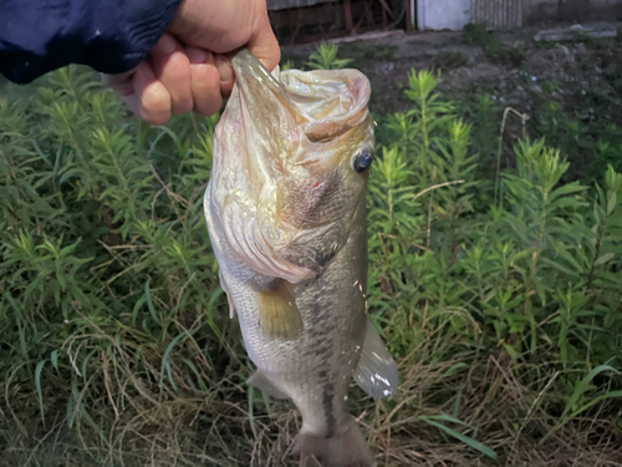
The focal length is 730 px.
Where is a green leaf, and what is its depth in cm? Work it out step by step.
Location: (462, 437)
Opposite edges: (421, 416), (495, 456)
Apparent size = √((495 - 421)² + (456 - 416)²) = 84 px
True size ≈ 14.0 cm
Distance from the camera = focal length · true size / apparent size = 730 · 14.0 / 84 = 121.7 cm
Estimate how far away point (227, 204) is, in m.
0.823
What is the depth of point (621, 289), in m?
1.113
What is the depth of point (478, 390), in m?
1.352
